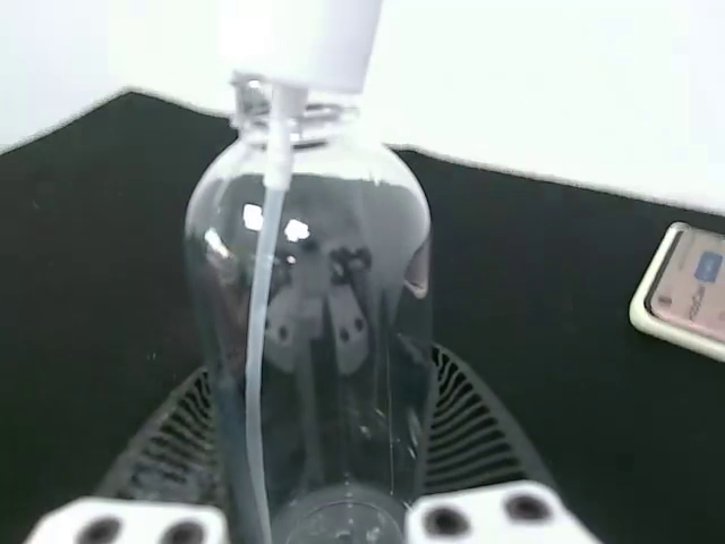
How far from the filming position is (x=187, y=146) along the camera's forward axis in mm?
334

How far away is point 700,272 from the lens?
8.59 inches

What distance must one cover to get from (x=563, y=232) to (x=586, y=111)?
8.6 centimetres

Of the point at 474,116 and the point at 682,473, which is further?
the point at 474,116

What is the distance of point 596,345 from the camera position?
0.648 feet

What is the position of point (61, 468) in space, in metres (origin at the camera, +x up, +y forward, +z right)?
(-0.065, 0.165, -0.094)

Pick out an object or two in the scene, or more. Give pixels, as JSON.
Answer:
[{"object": "clear bottle", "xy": [323, 283]}]

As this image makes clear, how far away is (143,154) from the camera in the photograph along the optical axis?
328mm

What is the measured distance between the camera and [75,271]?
0.789ft

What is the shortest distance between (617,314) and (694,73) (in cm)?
13.9

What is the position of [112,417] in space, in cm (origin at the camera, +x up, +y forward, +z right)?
(-5.2, 17.8, -8.4)

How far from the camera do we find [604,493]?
0.502 ft

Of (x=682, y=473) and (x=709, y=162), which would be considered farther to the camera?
(x=709, y=162)

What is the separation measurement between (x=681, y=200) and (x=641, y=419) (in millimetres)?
168

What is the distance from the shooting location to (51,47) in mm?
484

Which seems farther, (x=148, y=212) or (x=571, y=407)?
(x=148, y=212)

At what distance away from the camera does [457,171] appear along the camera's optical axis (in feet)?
0.98

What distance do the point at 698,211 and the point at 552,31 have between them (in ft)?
0.41
